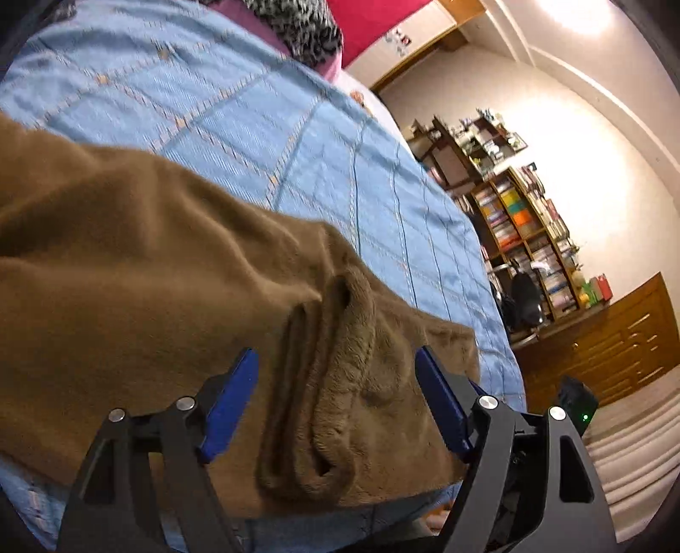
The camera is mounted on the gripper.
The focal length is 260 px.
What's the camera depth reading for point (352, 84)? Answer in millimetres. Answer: It's 1811mm away.
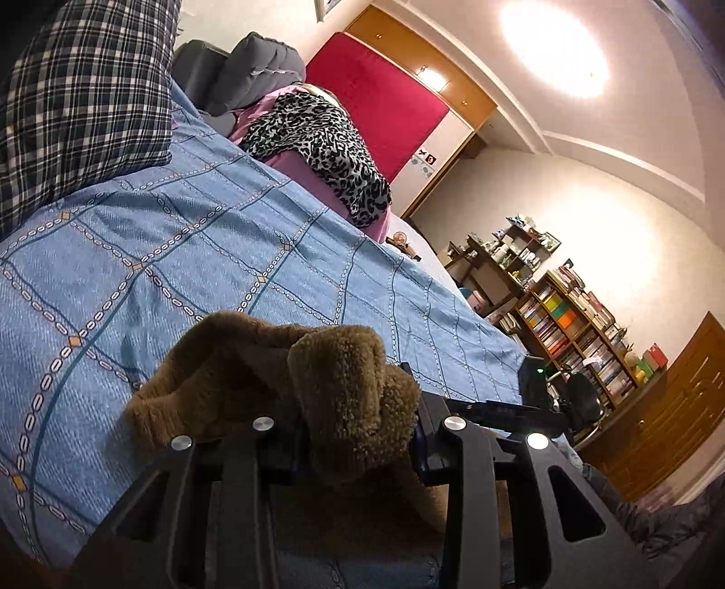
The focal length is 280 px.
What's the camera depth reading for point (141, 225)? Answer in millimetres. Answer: It's 265mm away.
